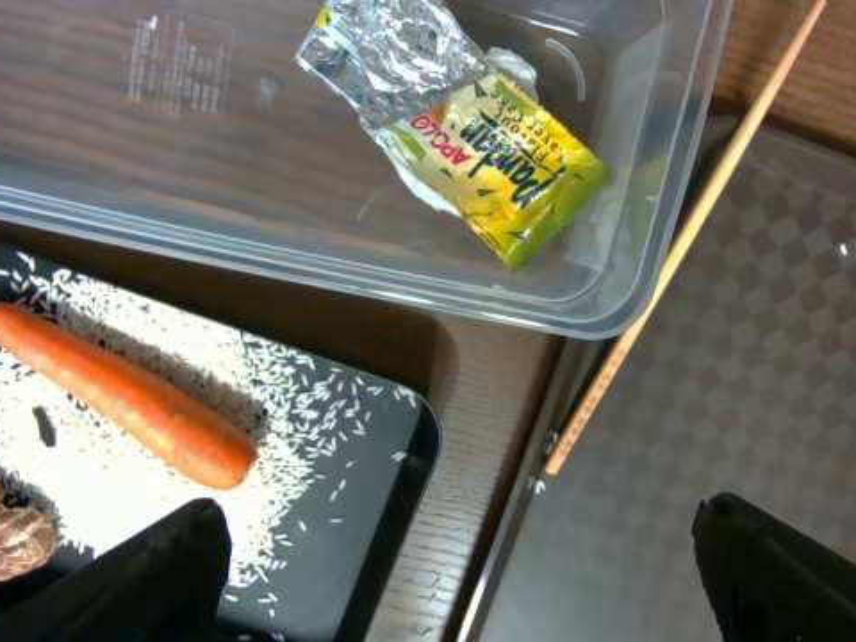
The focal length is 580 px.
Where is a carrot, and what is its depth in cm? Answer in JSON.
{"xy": [177, 427], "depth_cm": 25.7}
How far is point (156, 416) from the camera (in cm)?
25.7
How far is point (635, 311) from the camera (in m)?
0.184
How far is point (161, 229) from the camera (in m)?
0.191
